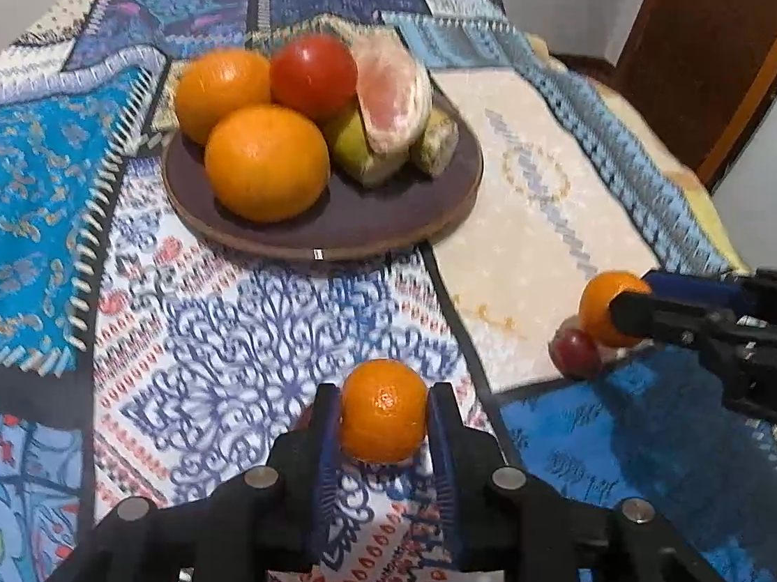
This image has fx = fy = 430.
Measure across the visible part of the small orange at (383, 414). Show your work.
Physical span ≈ 3.5 cm
Endpoints: (382, 465), (385, 358)
Span in pixels = sqrt((385 - 382)^2 + (465 - 358)^2) = 107 px
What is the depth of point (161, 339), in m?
0.175
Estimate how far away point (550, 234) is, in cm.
25.4
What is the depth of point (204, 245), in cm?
20.7
